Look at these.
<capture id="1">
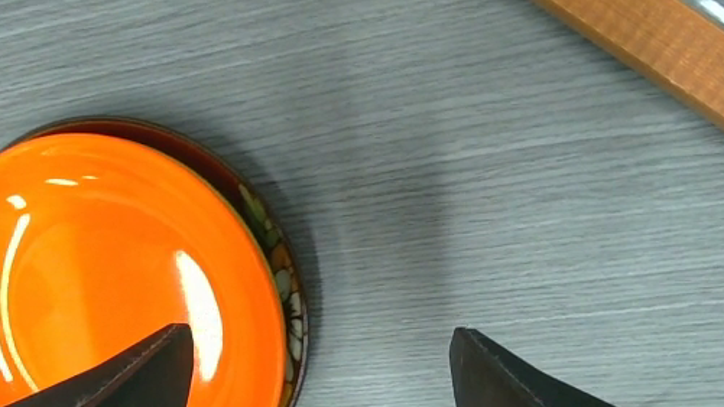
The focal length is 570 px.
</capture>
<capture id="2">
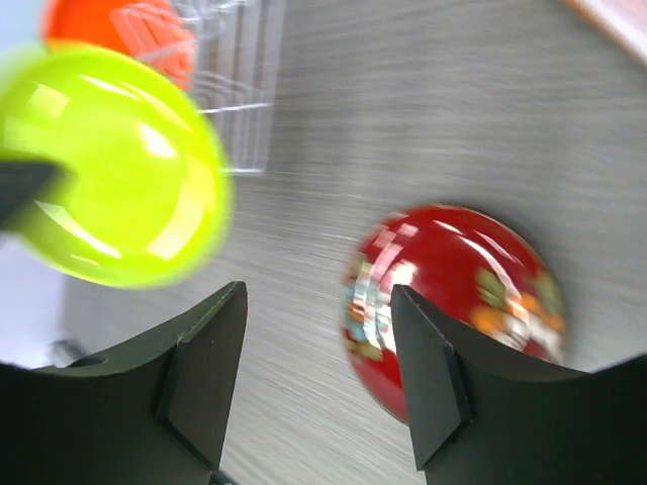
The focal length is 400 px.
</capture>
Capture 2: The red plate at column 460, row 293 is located 15.2 centimetres from the end effector's fingertips.
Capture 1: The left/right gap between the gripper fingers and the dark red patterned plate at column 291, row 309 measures 1.1 centimetres to the left.
